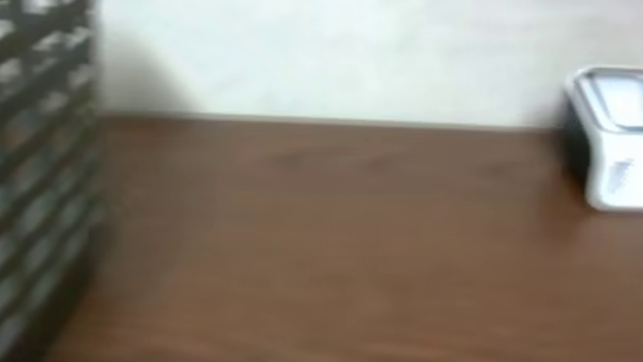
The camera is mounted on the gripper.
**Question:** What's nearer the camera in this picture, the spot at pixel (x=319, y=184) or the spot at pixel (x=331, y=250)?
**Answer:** The spot at pixel (x=331, y=250).

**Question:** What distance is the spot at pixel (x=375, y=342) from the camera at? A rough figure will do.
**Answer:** 33cm.

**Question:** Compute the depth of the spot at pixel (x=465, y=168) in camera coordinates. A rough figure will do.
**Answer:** 53cm.

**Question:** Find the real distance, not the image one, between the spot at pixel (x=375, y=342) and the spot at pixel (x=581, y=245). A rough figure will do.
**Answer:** 20cm.

